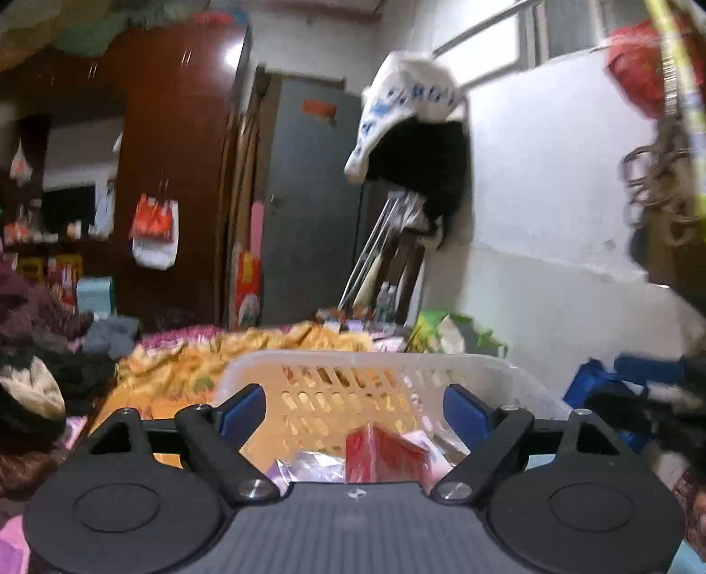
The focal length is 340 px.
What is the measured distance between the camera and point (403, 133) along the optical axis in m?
1.166

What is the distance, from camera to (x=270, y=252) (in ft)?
8.292

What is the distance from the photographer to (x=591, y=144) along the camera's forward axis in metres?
0.689

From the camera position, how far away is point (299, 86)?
226.6 cm

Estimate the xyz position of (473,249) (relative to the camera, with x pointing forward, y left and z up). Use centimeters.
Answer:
(123.4, -46.1, 14.9)

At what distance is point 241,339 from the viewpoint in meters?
1.152

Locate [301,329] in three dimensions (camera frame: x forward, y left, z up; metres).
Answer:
(1.247, 0.194, -0.158)

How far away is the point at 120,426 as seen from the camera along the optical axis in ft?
0.248

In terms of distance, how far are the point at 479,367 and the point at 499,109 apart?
1.139 m

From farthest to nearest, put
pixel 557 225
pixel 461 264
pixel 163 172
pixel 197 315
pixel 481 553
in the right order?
pixel 197 315 → pixel 163 172 → pixel 461 264 → pixel 557 225 → pixel 481 553

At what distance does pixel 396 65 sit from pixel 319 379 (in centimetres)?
125.9

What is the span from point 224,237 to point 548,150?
6.941ft

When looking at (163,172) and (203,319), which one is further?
(203,319)

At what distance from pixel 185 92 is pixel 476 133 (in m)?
1.848

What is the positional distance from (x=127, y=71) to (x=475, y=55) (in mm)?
2213

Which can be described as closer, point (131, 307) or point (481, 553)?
point (481, 553)

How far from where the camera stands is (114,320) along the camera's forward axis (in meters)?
1.124

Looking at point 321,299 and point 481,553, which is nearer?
point 481,553

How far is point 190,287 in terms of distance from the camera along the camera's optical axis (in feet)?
6.947

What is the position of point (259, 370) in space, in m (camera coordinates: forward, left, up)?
(0.286, 0.084, -0.074)

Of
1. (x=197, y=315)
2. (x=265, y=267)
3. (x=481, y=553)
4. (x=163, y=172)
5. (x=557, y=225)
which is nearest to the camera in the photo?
(x=481, y=553)

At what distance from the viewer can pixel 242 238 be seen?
2438 mm

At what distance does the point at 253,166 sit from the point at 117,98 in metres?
1.239
